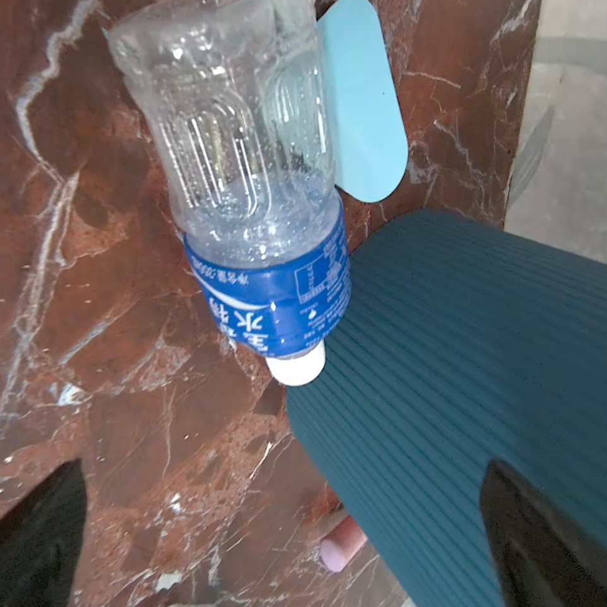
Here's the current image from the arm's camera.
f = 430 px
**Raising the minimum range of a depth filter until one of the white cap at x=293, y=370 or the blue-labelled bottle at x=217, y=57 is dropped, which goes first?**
the blue-labelled bottle

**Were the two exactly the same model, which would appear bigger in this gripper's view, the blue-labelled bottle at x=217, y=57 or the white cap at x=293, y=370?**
the blue-labelled bottle

